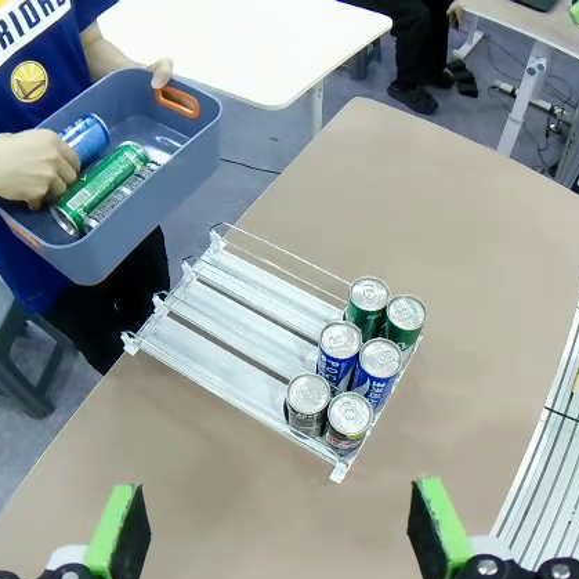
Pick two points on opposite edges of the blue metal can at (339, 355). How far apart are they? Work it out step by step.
True size ≈ 4.6 cm
Edges: (320, 350), (357, 360)
Size in the image = √((357 − 320)² + (360 − 350)²) = 38 px
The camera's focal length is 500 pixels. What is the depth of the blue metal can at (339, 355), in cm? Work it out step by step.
Depth = focal length × true size / size in the image = 500 × 4.6 / 38 = 60.5 cm
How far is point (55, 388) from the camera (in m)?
1.671
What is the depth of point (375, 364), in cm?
57.1
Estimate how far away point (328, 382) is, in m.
0.643
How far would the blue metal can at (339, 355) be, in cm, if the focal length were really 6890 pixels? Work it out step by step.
Depth = focal length × true size / size in the image = 6890 × 4.6 / 38 = 834.1 cm
